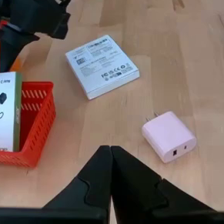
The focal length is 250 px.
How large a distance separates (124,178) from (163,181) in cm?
1.2

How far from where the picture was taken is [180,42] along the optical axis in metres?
0.422

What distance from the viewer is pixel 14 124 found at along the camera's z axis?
0.980 ft

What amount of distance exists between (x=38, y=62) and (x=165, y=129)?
28.7 centimetres

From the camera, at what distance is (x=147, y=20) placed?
482 mm

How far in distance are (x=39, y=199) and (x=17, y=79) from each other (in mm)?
157

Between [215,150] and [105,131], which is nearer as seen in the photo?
[215,150]

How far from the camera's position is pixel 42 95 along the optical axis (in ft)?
1.106

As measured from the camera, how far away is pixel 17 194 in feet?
0.971

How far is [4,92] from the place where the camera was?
311mm

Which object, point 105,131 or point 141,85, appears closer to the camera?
point 105,131

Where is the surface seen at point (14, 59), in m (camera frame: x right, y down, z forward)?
(-0.141, -0.075, 0.344)

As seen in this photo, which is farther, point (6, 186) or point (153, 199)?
point (6, 186)

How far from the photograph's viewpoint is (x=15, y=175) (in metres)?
0.313

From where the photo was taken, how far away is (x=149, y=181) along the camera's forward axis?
7.4cm

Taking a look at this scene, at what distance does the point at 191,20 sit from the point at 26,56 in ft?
1.024

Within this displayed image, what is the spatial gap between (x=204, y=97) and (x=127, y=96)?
101mm

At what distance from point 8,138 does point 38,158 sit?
0.048 m

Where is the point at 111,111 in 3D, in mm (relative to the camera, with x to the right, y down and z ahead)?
(-3, -1, 355)

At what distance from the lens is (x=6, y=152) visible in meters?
0.278

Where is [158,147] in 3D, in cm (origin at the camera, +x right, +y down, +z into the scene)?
(5.0, 3.9, 28.2)

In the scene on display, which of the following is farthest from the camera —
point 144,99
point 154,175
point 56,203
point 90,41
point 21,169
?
point 90,41

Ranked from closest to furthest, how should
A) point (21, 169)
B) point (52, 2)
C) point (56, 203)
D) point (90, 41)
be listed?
1. point (56, 203)
2. point (52, 2)
3. point (21, 169)
4. point (90, 41)
